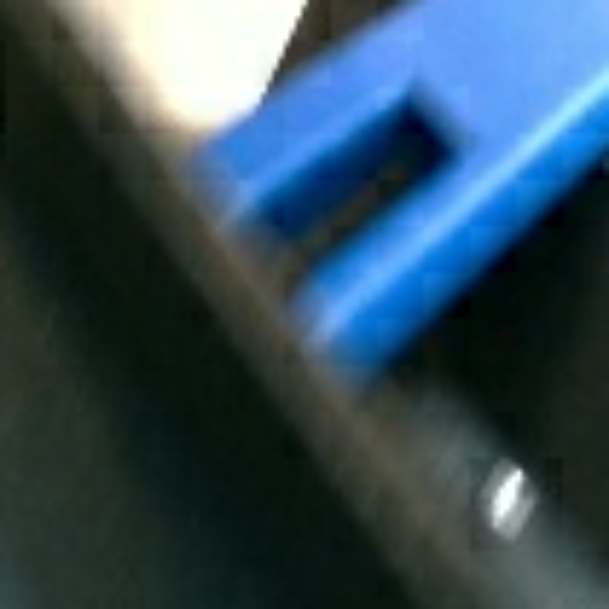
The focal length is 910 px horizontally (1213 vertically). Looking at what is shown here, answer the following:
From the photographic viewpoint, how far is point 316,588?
0.390 ft

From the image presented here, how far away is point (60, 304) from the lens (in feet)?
0.49

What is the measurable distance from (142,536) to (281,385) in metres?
0.04

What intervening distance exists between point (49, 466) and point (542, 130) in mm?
89

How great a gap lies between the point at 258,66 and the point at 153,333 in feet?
0.56

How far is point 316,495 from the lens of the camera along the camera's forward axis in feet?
0.35

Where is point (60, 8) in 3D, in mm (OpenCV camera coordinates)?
(-32, -29, 120)

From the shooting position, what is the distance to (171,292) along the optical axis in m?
0.12

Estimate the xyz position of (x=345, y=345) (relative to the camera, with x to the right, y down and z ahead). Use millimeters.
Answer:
(6, 4, 133)

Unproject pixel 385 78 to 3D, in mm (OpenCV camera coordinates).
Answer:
(14, -30, 157)

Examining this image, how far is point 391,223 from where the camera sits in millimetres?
144

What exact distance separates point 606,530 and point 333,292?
0.255 feet

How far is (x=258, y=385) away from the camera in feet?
0.35

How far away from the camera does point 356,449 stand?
0.313 ft

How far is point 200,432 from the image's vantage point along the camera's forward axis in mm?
132

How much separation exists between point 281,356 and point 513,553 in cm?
8.1

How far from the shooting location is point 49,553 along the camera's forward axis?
0.12 meters
